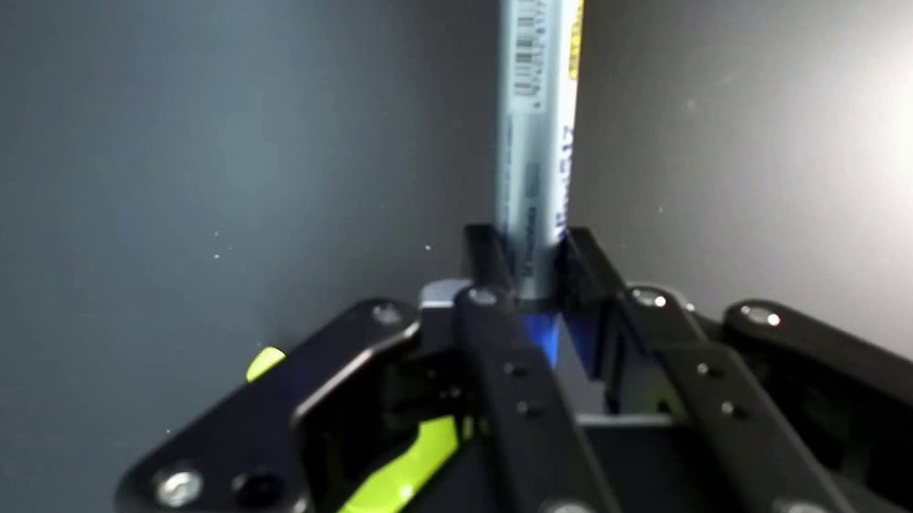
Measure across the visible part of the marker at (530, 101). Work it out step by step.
Physical size ≈ 1.7 cm
Opposite edges: (499, 99), (574, 104)
Apparent size = sqrt((574 - 499)^2 + (104 - 99)^2) = 75 px
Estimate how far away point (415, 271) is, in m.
0.383
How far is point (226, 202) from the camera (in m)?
0.385
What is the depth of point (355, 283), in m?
0.379
